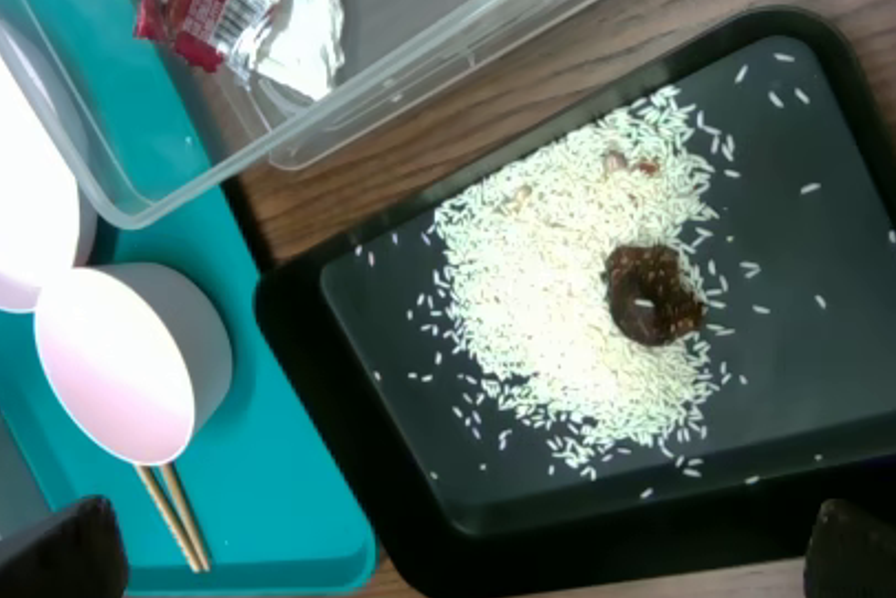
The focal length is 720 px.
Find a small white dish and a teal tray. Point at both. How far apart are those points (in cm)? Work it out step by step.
Small white dish: at (131, 334), depth ≈ 41.1 cm
Teal tray: at (283, 521), depth ≈ 45.0 cm
Gap across the image ≈ 14.4 cm
Depth gap = 45.0 - 41.1 = 3.9 cm
Distance = sqrt(gap across the image^2 + depth gap^2) = sqrt(14.4^2 + 3.9^2) = 14.9 cm
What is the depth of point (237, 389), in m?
0.428
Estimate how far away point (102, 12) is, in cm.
37.8
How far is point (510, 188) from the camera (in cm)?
30.6
